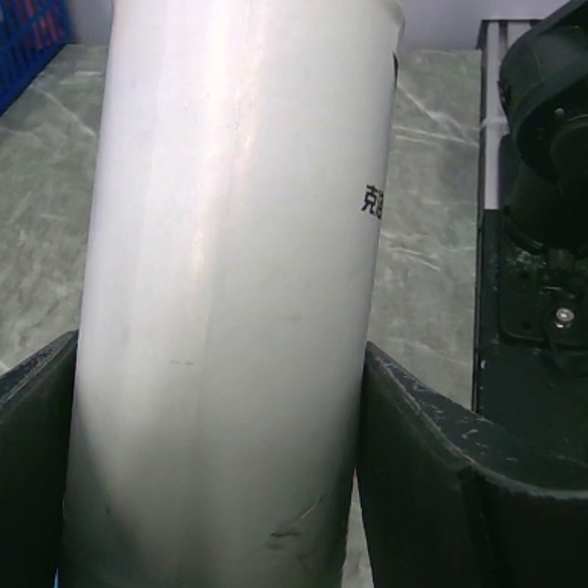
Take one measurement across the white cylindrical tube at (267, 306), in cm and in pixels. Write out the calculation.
Physical size: about 5.4 cm
Opposite edges: (84, 286), (368, 317)
Size in pixels = sqrt((368 - 84)^2 + (317 - 286)^2) = 286 px
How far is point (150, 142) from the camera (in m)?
0.104
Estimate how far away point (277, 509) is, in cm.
10.3
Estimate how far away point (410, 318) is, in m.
0.393
